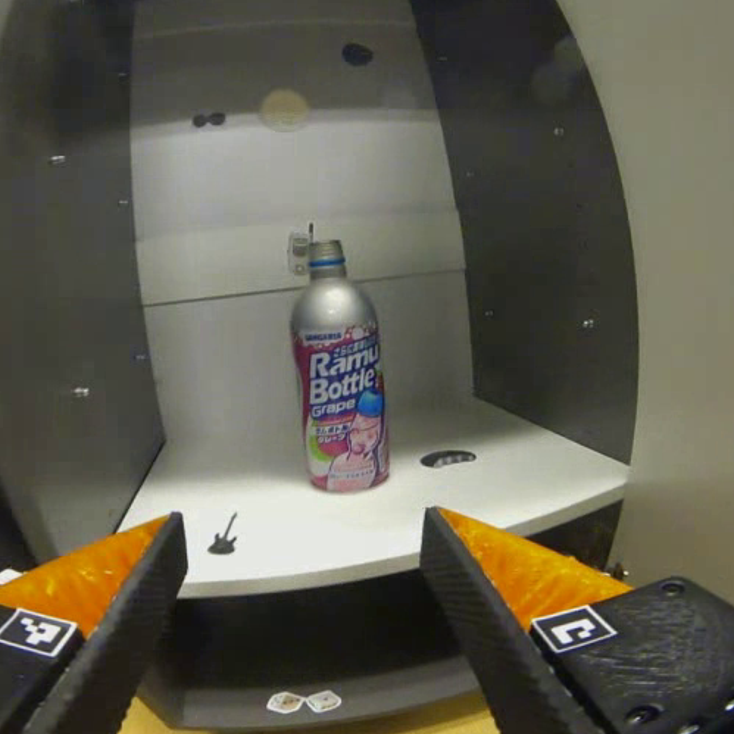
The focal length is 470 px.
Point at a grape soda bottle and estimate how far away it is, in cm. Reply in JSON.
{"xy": [340, 377], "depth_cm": 30.2}
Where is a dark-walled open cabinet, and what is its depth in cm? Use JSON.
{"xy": [53, 294], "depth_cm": 23.8}
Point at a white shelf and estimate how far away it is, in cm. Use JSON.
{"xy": [287, 537], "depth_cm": 24.6}
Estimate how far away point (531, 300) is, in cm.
37.5
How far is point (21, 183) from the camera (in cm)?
20.0
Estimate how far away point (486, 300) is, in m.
0.461
